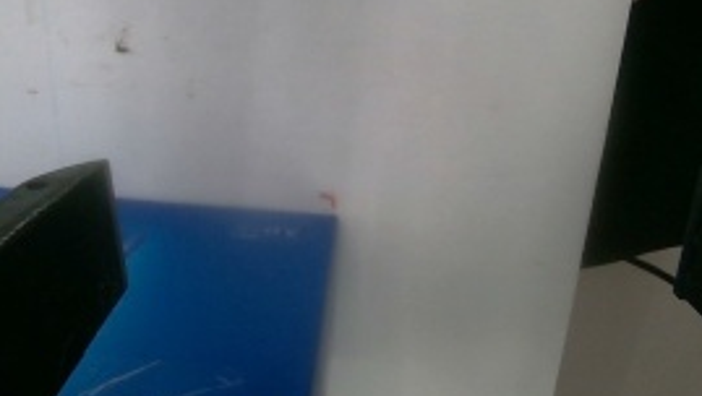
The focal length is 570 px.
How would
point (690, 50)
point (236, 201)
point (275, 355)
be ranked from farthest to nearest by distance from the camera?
point (690, 50), point (236, 201), point (275, 355)

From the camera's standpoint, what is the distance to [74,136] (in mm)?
305

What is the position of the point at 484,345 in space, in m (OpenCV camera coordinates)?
(0.080, 0.088, 0.346)

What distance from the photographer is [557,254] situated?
12.68 inches

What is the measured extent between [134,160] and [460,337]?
0.706 feet

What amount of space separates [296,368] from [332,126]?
0.141 meters

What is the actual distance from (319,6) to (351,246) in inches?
5.23

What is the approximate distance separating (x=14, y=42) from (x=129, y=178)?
0.302 ft

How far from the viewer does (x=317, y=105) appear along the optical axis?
0.295 metres

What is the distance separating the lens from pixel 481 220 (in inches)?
12.44

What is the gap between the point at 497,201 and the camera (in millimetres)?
312

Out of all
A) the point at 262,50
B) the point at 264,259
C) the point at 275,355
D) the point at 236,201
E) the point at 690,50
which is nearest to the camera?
the point at 275,355

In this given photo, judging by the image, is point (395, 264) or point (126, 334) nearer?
point (126, 334)

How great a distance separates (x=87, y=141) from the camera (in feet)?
1.003

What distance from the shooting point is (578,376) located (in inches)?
43.39

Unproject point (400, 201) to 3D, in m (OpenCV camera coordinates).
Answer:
(0.027, 0.002, 0.313)

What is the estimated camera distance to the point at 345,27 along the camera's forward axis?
28.0 cm

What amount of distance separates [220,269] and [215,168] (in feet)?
0.250

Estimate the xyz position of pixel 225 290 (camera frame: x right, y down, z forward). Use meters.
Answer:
(-0.052, 0.038, 0.236)

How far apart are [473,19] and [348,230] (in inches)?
5.18

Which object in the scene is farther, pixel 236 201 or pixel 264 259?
pixel 236 201

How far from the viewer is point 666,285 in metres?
1.005
